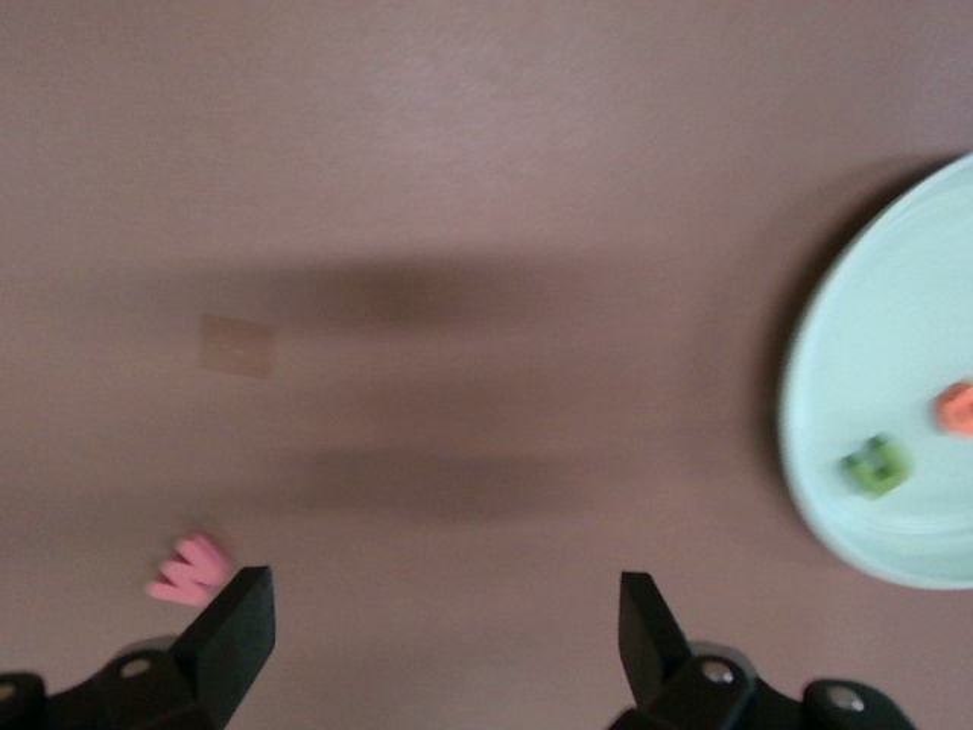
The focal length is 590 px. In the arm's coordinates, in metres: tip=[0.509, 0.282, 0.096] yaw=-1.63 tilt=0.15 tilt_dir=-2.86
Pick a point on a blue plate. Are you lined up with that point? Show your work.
Blue plate: pixel (884, 341)
Where the gripper would land: (451, 443)
Offset right in the image ≈ 0.191 m
Offset up in the image ≈ 0.043 m
Image right, in the arm's axes = (cos(yaw), sin(yaw)) = (cos(-1.63), sin(-1.63)) = (-0.059, -0.998)
Image up, in the arm's axes = (-sin(yaw), cos(yaw)) = (0.998, -0.059)
Move = offset right × image right + offset up × image up = 0.191 × (-0.059, -0.998) + 0.043 × (0.998, -0.059) = (0.032, -0.193) m
Goal = tip + move = (0.509, 0.282) + (0.032, -0.193) = (0.541, 0.089) m
Distance to move = √(0.032² + (-0.193)²) = 0.196 m
Lined up (within 0.02 m)? 0.196 ≥ 0.02, so no
